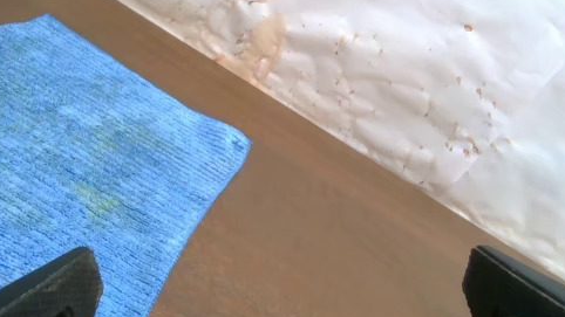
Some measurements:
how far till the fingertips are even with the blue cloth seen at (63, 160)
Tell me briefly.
Approximately 0.185 m.
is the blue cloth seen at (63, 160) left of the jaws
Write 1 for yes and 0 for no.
1
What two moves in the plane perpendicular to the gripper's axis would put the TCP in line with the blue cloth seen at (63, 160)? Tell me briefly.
Move the gripper 0.185 m left and 0.087 m down.
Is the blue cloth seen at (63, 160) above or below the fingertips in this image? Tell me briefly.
In the image, the blue cloth seen at (63, 160) is above the fingertips.
